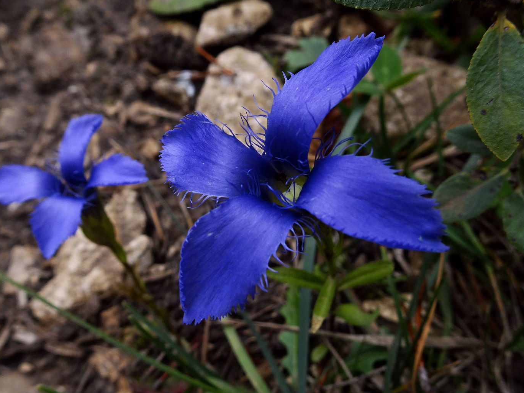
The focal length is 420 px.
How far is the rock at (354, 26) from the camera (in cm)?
30.1
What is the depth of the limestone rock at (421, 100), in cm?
24.3
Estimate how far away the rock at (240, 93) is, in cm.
24.6
